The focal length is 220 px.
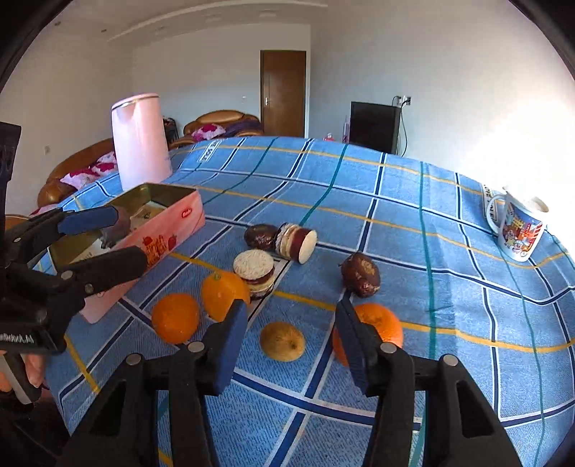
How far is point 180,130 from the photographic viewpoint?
11.262 ft

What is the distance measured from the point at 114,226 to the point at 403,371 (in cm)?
31.9

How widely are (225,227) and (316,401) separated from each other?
215 mm

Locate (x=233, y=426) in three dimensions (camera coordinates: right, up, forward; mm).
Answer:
(-33, -105, 95)

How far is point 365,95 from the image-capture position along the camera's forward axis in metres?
1.77

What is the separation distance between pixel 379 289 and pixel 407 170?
27.7cm

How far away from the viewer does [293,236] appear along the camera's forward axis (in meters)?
0.20

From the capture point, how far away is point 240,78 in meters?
3.12

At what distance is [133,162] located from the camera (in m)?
0.37

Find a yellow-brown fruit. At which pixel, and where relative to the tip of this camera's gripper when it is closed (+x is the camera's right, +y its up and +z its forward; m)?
(283, 341), offset (-0.005, -0.021, -0.004)

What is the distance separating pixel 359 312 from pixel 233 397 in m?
0.10

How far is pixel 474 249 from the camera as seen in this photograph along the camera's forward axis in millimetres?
231

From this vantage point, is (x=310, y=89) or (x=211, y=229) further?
(x=310, y=89)

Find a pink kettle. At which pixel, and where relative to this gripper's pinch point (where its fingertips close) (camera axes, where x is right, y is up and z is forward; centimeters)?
(141, 142), offset (-31.9, 26.1, 22.5)

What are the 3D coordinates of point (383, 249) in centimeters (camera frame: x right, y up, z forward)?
(10.4, -0.2, 23.1)

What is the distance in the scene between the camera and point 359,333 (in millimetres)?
84

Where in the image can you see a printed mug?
[518,228]

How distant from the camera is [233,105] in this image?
3.42 m

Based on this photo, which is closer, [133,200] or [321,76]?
[133,200]

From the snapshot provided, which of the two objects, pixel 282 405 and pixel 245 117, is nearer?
pixel 282 405

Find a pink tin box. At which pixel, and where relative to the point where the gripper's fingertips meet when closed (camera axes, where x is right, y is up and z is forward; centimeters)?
(169,230), offset (-13.4, 5.5, 8.8)
